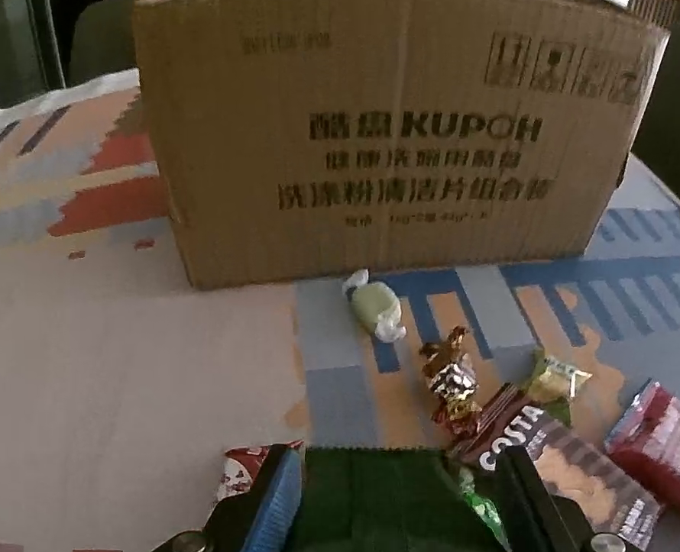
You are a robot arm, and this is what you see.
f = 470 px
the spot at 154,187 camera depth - 33.2 centimeters
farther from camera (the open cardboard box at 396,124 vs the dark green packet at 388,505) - The open cardboard box
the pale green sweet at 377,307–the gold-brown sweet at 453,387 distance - 5.8 centimeters
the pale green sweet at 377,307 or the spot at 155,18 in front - The spot at 155,18
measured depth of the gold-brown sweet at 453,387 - 18.0 centimeters
